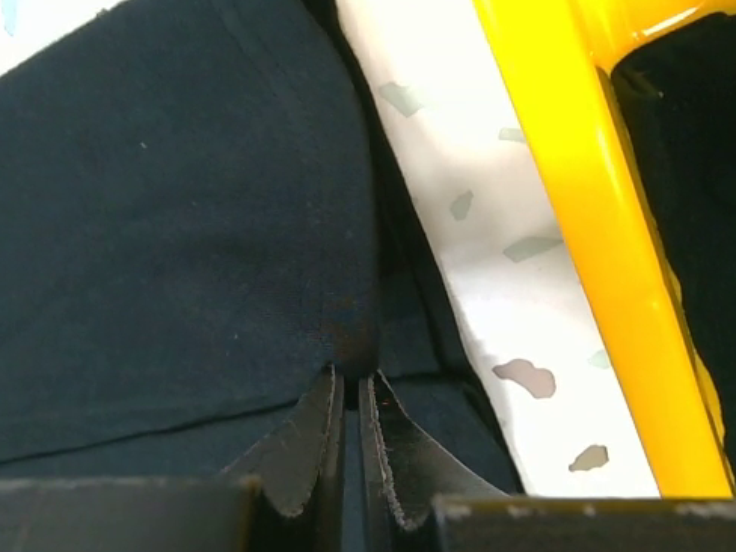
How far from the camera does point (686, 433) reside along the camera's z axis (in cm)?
10.2

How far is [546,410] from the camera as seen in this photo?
18.4 centimetres

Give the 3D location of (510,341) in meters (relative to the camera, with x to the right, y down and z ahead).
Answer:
(0.042, 0.020, 0.176)

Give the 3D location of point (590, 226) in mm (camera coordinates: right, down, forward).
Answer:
(34, -7, 91)

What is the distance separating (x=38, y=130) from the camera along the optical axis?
0.18 meters

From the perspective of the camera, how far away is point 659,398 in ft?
0.33

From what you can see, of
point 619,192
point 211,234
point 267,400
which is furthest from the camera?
point 267,400

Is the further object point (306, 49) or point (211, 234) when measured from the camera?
point (211, 234)

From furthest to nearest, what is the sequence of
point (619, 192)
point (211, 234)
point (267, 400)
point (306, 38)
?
point (267, 400), point (211, 234), point (306, 38), point (619, 192)

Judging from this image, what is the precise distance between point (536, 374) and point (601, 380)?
0.061 ft

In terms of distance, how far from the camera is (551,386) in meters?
0.18

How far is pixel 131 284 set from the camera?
196 millimetres

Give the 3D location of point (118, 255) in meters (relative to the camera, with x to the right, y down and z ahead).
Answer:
(-0.082, -0.007, 0.193)

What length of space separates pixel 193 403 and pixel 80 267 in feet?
0.20

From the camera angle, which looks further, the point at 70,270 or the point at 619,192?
the point at 70,270

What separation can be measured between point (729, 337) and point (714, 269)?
0.02 metres

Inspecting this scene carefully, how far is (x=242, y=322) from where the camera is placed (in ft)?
0.62

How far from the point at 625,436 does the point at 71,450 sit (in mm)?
213

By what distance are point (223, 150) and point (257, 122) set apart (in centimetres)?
1.3

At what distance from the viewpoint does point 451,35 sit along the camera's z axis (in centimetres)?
14.3

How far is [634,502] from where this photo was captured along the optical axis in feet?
0.11

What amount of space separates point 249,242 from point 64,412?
11.8cm

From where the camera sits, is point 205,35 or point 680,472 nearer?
point 680,472
